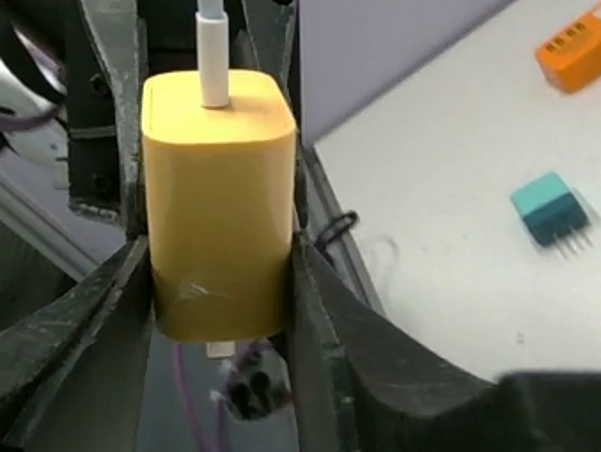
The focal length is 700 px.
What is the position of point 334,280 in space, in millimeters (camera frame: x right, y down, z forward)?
(5, 9, 119)

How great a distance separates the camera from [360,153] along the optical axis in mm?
770

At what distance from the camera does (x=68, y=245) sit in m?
0.817

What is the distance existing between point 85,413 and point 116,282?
2.9cm

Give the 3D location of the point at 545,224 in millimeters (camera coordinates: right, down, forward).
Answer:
(182, -2, 539)

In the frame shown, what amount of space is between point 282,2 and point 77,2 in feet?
0.197

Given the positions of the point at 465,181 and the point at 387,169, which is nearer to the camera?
the point at 465,181

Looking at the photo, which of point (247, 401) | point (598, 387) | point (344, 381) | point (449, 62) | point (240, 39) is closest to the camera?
point (598, 387)

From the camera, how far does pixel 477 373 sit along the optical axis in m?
0.515

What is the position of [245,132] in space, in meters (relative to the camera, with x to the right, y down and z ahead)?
(-0.010, -0.016, 0.119)

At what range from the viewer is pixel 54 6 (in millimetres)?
269

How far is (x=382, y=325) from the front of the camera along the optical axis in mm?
99

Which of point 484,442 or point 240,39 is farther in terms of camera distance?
point 240,39

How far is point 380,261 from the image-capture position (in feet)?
2.117

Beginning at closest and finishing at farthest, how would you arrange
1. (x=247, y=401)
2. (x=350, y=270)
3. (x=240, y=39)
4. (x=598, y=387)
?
(x=598, y=387), (x=240, y=39), (x=247, y=401), (x=350, y=270)

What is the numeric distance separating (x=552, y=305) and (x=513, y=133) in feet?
0.635

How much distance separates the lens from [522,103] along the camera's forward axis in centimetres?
66.4

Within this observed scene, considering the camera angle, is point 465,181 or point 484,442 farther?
point 465,181

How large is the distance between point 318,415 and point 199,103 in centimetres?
6.7

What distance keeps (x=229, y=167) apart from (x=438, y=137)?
0.611 metres

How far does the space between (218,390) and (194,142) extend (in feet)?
1.827

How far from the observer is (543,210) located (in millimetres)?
536

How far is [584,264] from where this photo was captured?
51.9cm
